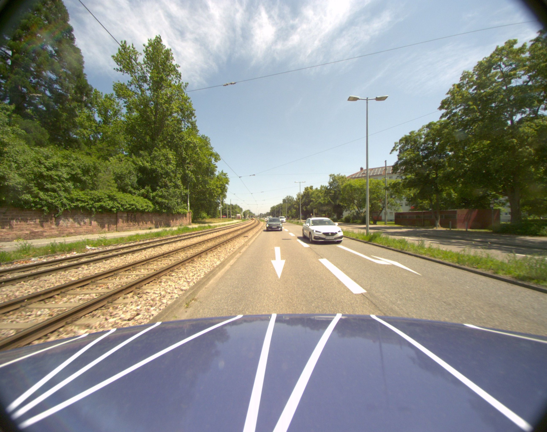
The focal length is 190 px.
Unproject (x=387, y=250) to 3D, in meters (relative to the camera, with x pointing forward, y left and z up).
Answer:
(8.59, -5.06, -1.42)

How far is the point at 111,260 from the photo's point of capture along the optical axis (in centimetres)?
699

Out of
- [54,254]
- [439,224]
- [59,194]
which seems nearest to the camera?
[54,254]

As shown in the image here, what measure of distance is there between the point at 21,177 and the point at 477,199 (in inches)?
1876

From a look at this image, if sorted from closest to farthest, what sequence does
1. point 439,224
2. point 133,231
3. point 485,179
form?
point 485,179
point 133,231
point 439,224

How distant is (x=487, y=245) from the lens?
37.2 ft

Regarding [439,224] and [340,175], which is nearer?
[439,224]

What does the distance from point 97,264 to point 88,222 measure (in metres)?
12.5

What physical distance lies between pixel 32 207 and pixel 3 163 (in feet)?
8.58

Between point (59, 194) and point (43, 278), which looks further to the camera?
point (59, 194)

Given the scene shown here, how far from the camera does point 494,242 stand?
11957 mm

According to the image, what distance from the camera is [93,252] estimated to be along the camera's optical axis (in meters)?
9.33

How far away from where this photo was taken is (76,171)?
46.2 ft

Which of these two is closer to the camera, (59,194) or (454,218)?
(59,194)

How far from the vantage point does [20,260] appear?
23.0 ft

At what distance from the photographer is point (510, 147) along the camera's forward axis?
11922 mm

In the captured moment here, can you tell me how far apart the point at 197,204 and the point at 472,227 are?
42857 mm

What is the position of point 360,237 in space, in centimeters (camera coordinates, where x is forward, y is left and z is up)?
(1338, -599, -133)

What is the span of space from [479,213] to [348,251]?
2404cm

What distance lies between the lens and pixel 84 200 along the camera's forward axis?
14.4m

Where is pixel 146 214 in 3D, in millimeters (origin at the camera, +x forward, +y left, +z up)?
(21804, 14577, 427)

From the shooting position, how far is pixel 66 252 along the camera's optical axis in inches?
337

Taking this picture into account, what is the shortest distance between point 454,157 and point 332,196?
37.8 meters
